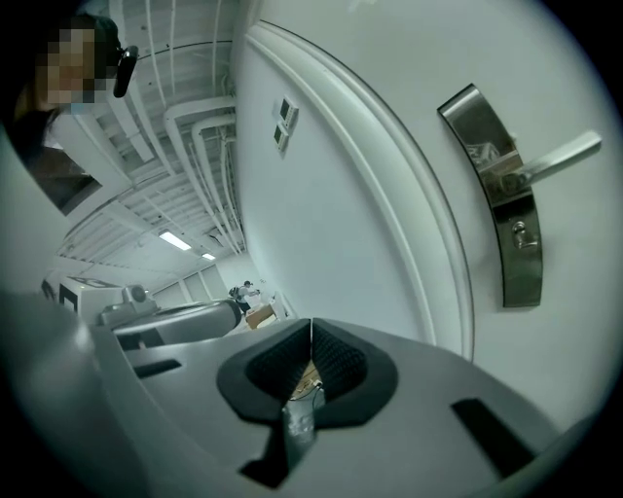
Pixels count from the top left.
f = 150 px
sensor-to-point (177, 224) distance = 81.7 in.
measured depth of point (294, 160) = 18.9 in.
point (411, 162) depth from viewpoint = 7.8 in.
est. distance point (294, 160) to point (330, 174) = 7.7 in.
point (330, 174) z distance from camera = 14.6 in.
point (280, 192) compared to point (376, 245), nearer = Point (376, 245).
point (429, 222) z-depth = 8.3 in.
